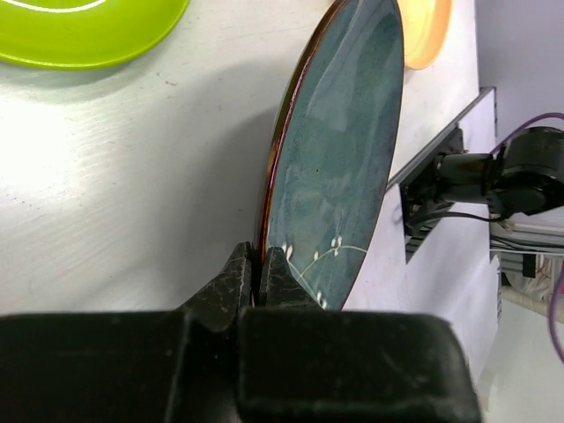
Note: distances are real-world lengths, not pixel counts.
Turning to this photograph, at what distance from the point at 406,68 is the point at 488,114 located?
1.073ft

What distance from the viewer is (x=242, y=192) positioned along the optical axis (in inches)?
8.91

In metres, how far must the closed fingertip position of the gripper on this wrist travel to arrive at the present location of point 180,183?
0.073

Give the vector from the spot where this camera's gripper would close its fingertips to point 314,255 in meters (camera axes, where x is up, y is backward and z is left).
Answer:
(-0.010, -0.081, -0.031)

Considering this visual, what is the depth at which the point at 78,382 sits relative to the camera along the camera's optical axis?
0.101ft

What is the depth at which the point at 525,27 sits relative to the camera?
543mm

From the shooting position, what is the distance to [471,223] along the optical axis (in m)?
0.622

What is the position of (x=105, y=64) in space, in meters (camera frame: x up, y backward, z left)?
(0.064, -0.146, 0.072)

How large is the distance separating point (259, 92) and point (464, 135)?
0.426 metres

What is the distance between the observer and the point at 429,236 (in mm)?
482

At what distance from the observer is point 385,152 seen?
0.887 feet

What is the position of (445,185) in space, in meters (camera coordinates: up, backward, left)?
(0.037, -0.434, -0.214)

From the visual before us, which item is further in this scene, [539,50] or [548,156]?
[539,50]

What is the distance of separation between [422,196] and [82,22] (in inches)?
15.43

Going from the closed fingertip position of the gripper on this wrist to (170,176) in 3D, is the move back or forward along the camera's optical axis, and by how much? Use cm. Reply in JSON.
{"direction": "forward", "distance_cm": 3.9}

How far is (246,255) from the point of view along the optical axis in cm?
12.9

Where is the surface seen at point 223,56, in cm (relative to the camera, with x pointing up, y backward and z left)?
(9.4, -20.5, 3.1)

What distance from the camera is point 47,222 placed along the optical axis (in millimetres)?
149

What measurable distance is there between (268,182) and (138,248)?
0.309 feet

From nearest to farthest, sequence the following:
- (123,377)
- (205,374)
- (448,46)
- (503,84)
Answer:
(123,377) < (205,374) < (448,46) < (503,84)

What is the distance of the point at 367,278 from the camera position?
0.358 metres

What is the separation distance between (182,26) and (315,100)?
0.082 metres

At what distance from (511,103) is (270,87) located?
0.576 meters

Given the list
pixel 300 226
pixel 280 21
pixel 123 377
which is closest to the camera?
pixel 123 377

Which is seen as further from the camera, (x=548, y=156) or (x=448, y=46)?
(x=448, y=46)

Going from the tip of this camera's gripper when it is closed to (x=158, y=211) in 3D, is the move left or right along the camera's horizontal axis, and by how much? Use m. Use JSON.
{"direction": "left", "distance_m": 0.058}

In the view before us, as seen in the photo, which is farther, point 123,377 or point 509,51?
point 509,51
